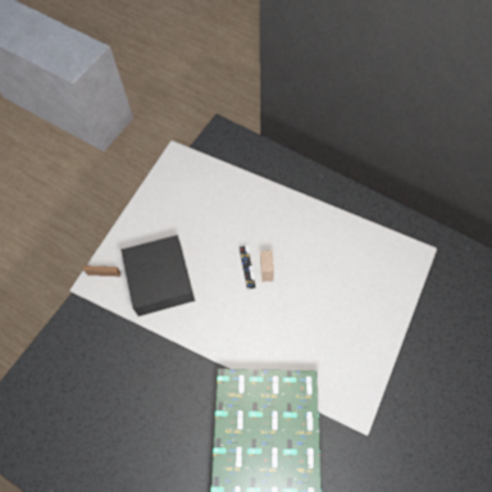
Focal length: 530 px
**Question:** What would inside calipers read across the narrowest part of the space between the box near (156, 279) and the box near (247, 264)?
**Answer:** around 10.0 cm

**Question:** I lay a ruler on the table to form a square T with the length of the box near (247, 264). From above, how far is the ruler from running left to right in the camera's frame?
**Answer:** around 7°

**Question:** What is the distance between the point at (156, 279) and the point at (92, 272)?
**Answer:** around 13.8 cm

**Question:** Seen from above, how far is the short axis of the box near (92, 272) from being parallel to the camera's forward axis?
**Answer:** around 3°

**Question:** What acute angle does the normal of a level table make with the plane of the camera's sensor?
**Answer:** around 64°

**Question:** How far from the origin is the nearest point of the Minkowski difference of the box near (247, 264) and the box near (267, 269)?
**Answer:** around 1.3 cm

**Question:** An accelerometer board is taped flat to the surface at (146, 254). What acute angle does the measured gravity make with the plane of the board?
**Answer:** around 90°

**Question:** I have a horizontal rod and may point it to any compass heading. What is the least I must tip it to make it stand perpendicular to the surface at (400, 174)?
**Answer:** around 0°

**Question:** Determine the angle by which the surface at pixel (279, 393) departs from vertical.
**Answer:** around 90°

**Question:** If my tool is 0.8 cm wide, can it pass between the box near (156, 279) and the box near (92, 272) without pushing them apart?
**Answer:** yep

